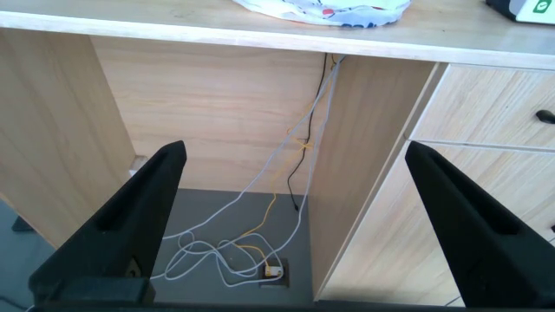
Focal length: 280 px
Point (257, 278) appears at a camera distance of 113 cm.
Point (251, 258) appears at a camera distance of 118 cm.
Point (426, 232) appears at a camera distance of 66 cm.
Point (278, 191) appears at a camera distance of 137 cm.
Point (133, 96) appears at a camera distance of 102 cm.
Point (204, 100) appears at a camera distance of 103 cm.
